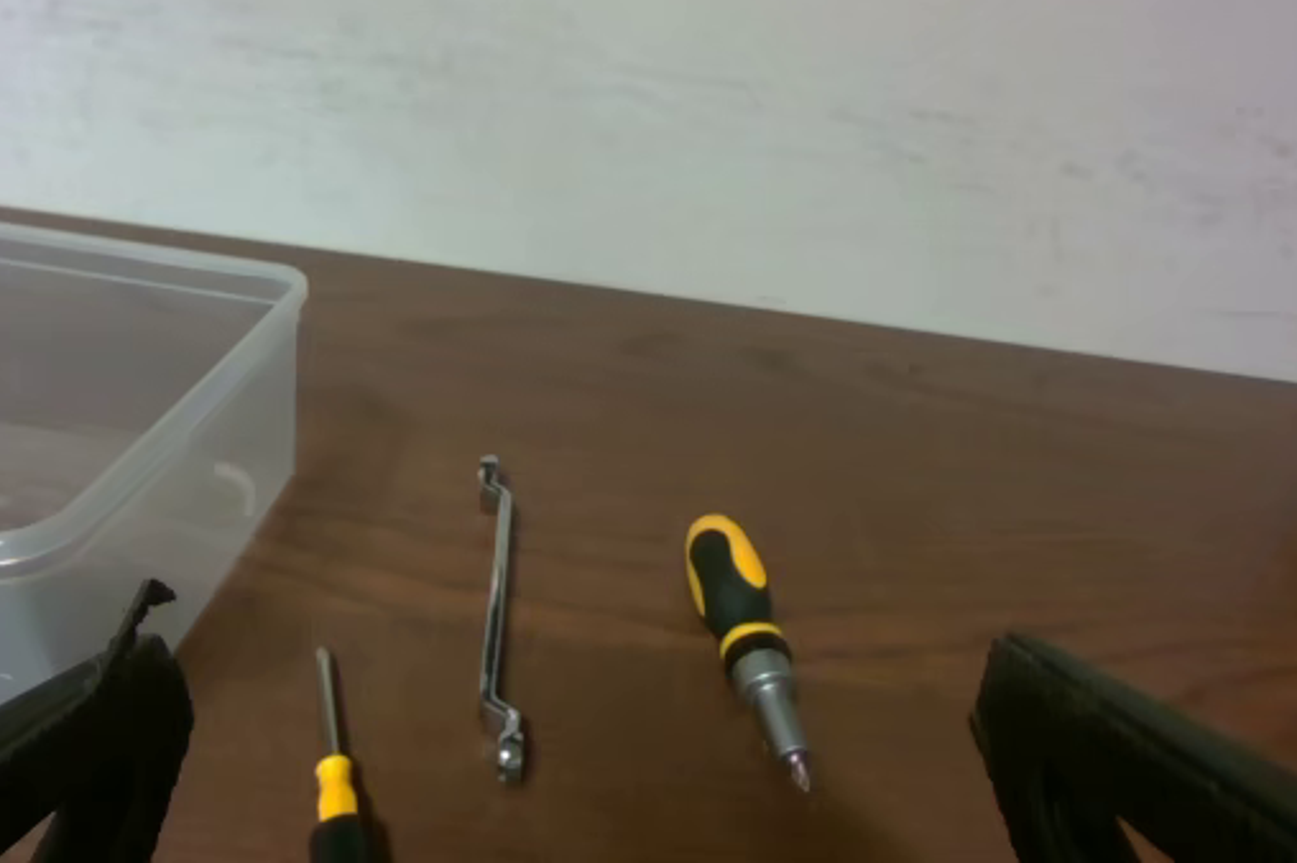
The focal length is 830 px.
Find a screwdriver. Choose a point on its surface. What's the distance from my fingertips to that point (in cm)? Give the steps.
Where the fingertips would meet: pixel (572, 704), depth: about 9.5 cm
Screwdriver: pixel (721, 557), depth: about 33.4 cm
Ahead = object depth - fingertip depth = 33.4 - 9.5 = 23.9 cm
Right of the fingertips: about 5.9 cm
Down from the fingertips: about 2.9 cm
Straight-line distance = sqrt(ahead^2 + right^2 + down^2) = sqrt(23.9^2 + 5.9^2 + 2.9^2) = 24.8 cm
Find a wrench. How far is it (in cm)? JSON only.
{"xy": [494, 494], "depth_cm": 39.3}
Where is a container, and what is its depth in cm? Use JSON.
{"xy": [29, 379], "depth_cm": 37.2}
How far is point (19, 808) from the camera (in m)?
0.068
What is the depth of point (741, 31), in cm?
50.1
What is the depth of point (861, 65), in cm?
50.4
